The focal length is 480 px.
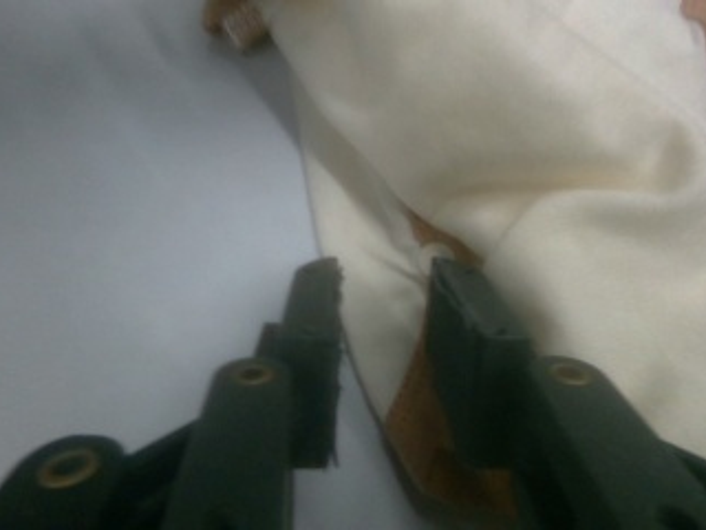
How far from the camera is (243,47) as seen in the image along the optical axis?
0.464 ft

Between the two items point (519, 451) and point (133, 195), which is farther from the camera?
point (133, 195)

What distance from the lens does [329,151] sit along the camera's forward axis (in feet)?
0.370

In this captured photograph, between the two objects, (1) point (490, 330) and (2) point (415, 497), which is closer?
(1) point (490, 330)

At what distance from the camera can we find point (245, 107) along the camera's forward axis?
134 mm

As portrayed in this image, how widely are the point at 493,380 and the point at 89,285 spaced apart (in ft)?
0.297

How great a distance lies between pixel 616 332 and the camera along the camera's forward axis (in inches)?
3.02

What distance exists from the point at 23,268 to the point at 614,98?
0.126 metres

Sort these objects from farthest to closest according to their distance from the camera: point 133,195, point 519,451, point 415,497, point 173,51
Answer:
point 173,51, point 133,195, point 415,497, point 519,451

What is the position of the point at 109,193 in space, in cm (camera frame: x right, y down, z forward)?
(-6.1, -1.8, 11.8)

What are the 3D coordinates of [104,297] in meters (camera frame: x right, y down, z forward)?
(-0.057, 0.007, 0.108)

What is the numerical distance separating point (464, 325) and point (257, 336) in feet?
0.175

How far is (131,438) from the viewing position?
9.7 centimetres

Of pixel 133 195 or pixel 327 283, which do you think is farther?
pixel 133 195

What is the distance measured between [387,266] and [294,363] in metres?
0.036

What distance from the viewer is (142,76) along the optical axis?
0.134 m

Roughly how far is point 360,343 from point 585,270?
4.2cm

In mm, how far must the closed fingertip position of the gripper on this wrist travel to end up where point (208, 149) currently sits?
60

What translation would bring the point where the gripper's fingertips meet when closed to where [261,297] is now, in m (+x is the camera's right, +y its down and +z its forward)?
(-0.028, 0.001, 0.000)

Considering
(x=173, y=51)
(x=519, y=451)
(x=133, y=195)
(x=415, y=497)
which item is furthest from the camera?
(x=173, y=51)

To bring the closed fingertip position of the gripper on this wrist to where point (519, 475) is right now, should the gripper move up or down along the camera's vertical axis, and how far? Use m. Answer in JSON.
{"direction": "down", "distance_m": 0.022}

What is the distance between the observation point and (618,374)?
7.5 cm

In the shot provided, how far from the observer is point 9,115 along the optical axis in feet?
0.406

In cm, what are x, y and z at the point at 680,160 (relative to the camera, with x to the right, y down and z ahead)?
(5.4, -1.7, 7.9)

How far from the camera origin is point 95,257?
0.111m

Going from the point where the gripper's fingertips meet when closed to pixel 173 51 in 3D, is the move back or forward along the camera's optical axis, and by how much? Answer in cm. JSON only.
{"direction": "forward", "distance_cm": 2.6}

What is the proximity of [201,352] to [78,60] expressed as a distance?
0.093 meters
